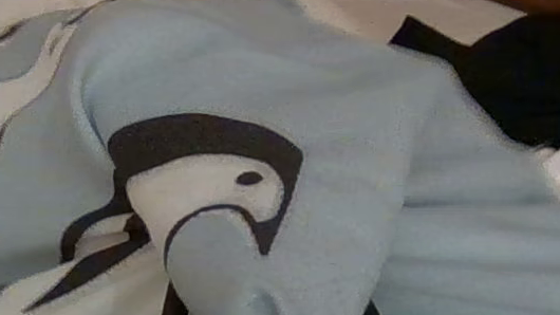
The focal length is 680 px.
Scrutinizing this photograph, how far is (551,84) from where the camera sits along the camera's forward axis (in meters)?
1.076

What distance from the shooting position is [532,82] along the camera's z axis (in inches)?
42.50

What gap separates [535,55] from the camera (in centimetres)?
115.6

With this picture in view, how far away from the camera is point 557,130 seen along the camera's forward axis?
969 millimetres
